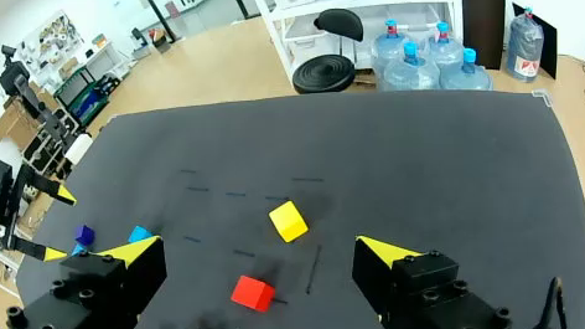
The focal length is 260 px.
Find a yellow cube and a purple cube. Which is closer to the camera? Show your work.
Yellow cube: pixel (289, 222), depth ≈ 27.8 cm
Purple cube: pixel (84, 235), depth ≈ 40.9 cm
Comparison: 27.8 < 40.9
Answer: yellow cube
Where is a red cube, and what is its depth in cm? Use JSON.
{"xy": [253, 293], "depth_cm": 23.4}
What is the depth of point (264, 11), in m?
1.437
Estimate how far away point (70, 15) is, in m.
3.283
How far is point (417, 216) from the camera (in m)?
0.249
